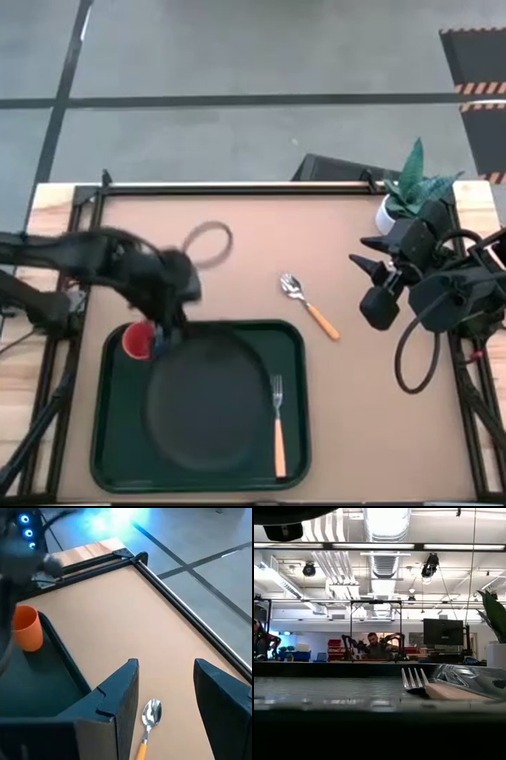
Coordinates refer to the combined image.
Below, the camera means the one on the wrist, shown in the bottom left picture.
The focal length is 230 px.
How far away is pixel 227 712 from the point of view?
0.07 meters

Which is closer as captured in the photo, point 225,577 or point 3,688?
point 3,688

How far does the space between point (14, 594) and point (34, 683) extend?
0.879 feet

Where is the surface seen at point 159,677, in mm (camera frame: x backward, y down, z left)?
(-573, 108, -85)

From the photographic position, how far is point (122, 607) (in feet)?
2.35

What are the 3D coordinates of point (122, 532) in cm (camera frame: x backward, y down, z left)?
(-271.5, -119.3, 4.0)

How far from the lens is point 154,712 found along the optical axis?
502 millimetres

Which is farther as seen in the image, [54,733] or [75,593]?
[75,593]

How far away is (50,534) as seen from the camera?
8.489ft

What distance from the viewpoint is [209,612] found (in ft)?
6.44

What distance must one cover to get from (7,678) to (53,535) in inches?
92.25

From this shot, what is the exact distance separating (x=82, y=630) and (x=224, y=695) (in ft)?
1.98

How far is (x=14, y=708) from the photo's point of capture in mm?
519

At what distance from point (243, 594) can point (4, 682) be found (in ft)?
7.11

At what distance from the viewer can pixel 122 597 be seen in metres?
0.74

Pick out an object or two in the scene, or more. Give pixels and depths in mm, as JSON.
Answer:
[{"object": "spoon", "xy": [150, 715], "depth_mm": 501}]

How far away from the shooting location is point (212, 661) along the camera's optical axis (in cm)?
60.2

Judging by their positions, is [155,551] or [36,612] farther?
[155,551]
